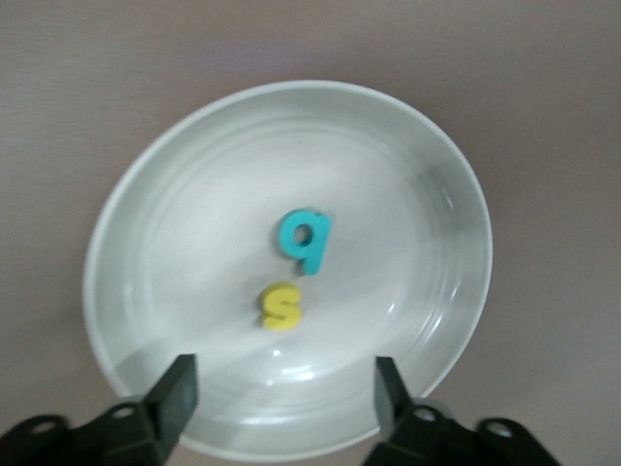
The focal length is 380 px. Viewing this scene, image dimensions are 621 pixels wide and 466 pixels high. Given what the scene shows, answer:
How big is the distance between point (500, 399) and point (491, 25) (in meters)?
0.248

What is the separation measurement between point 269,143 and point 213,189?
0.034m

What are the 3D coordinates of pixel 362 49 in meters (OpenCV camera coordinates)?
(0.024, -0.088, 0.178)

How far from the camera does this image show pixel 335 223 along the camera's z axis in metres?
0.196

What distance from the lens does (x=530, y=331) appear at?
0.854 ft

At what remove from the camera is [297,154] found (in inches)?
7.05

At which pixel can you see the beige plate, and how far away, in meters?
[175,194], 0.170 meters

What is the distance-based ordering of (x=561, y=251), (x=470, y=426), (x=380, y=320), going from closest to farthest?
(x=380, y=320), (x=561, y=251), (x=470, y=426)

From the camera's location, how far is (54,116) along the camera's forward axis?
158 mm

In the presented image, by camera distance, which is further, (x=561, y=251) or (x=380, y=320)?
(x=561, y=251)

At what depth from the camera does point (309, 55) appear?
0.568 ft

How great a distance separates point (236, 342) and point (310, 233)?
0.073m

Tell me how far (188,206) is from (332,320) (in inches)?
3.98

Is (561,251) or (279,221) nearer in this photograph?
(279,221)

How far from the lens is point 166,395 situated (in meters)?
0.122

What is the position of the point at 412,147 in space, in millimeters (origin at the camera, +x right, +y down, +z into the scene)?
(48, -42, 181)

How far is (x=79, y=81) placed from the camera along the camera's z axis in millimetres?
156

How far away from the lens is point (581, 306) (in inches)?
10.40
